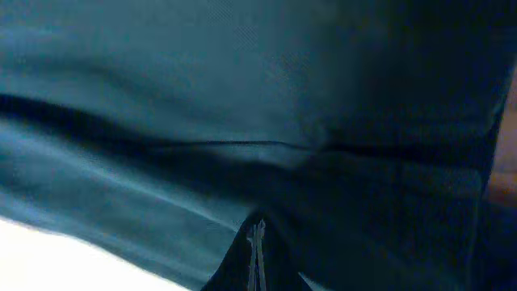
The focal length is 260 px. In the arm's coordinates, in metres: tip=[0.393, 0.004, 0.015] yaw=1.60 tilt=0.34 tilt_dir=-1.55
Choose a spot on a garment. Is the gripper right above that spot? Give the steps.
Garment: pixel (199, 112)
Where the gripper would land: (274, 201)
Offset right in the image ≈ -0.036 m
Offset up in the image ≈ 0.036 m
Image right, in the arm's axes = (cos(yaw), sin(yaw)) = (cos(1.60), sin(1.60)) = (-0.029, 1.000)
Image up, in the arm's axes = (-sin(yaw), cos(yaw)) = (-1.000, -0.029)
Move = offset right × image right + offset up × image up = -0.036 × (-0.029, 1.000) + 0.036 × (-1.000, -0.029) = (-0.035, -0.037) m
New position = tip + move = (0.393, 0.004) + (-0.035, -0.037) = (0.358, -0.033) m
Distance to move = √((-0.035)² + (-0.037)²) = 0.051 m
Lined up (within 0.02 m)? 0.051 ≥ 0.02, so no
